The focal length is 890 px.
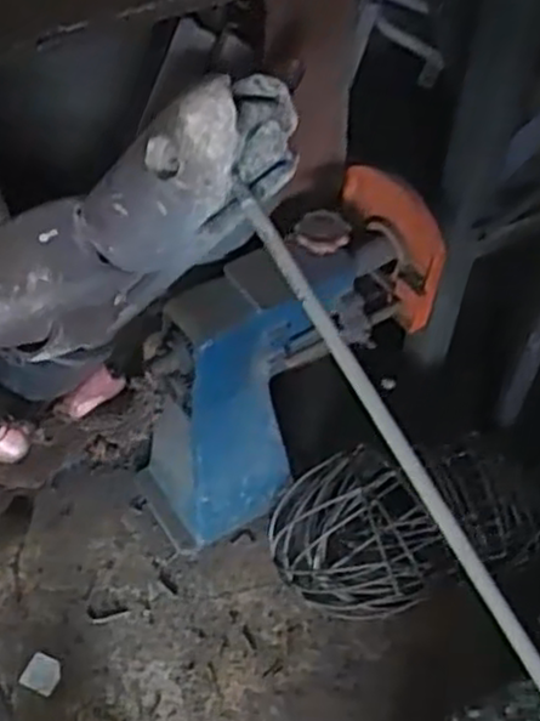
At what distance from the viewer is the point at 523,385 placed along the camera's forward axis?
128.6 centimetres

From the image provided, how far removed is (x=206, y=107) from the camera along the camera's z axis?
0.638ft

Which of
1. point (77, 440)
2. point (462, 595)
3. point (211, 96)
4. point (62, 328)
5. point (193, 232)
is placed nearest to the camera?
point (211, 96)

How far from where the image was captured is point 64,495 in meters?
1.360

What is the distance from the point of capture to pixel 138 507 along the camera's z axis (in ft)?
4.458

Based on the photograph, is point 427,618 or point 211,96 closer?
point 211,96

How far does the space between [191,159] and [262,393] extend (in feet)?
3.259

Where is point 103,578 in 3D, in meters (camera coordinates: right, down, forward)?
(-0.252, 0.330, 1.310)

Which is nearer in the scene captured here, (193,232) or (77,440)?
(193,232)

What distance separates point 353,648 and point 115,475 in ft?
1.487

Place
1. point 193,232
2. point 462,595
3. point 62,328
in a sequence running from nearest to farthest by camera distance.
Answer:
point 193,232
point 62,328
point 462,595

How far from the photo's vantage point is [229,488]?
1280 mm

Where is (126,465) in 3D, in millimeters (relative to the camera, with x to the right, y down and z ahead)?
(-229, 168, 1394)

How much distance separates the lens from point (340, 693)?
121.9cm

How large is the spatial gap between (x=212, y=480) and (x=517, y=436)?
57.6cm

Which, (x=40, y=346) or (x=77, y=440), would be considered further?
(x=77, y=440)

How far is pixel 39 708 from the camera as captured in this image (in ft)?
3.892

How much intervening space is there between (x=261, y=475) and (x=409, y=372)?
370 millimetres

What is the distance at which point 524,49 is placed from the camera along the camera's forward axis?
1.128 meters

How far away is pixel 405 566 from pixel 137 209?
1091 millimetres

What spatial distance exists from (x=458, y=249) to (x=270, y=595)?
56.4 centimetres

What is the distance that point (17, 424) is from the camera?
288 millimetres

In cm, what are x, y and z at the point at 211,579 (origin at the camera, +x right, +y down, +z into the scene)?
(-8.8, 33.1, 131.0)
